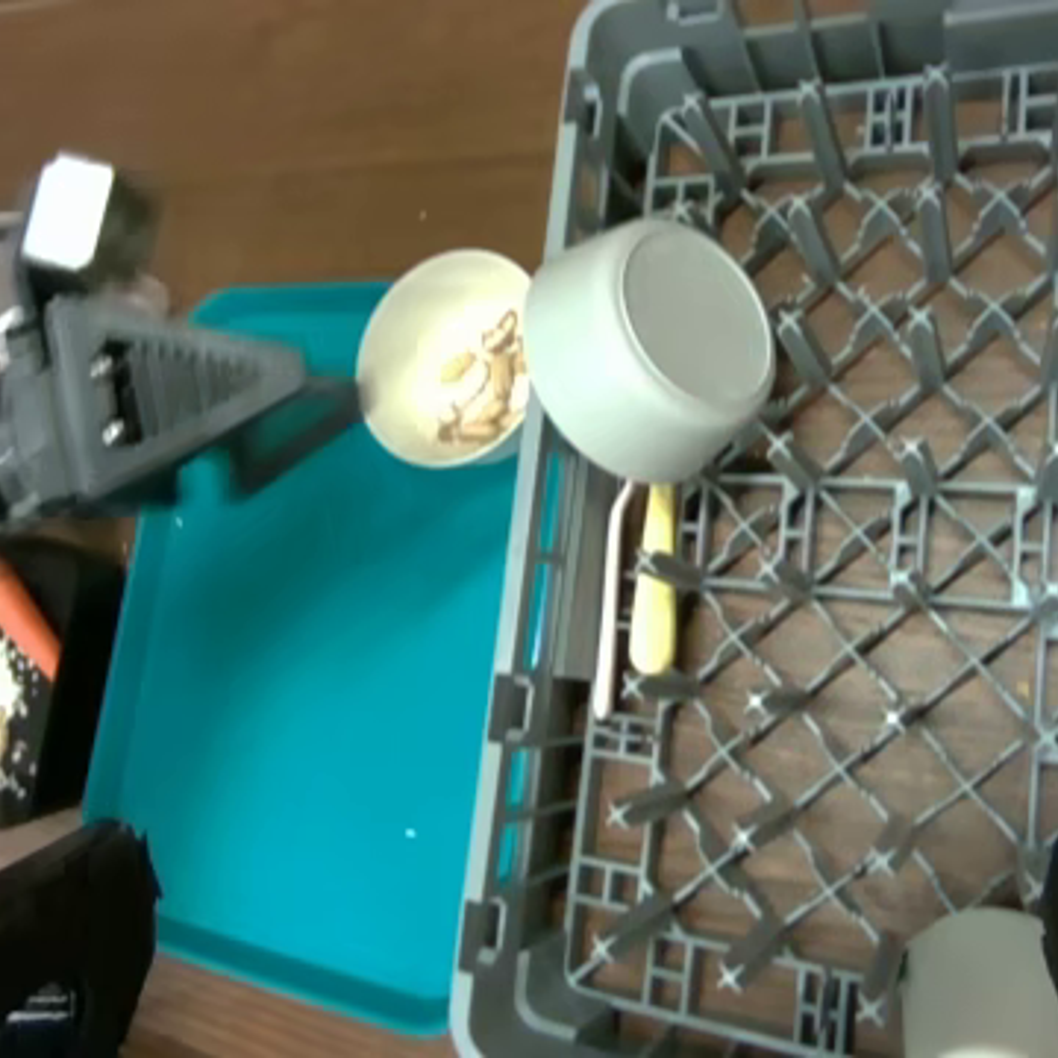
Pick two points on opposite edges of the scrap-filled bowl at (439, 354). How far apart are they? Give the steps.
True size ~ 11.8 cm
Edges: (442, 254), (442, 465)
Size in pixels = 465 - 254 = 211 px
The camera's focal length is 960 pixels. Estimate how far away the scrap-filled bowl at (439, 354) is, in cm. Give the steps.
Distance = focal length * true size / size in pixels = 960 * 11.8 / 211 = 53.7 cm
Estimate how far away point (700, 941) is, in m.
0.432
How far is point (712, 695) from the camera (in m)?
0.460
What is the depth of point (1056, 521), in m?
0.415
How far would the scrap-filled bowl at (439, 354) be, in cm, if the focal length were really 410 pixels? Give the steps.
Distance = focal length * true size / size in pixels = 410 * 11.8 / 211 = 22.9 cm
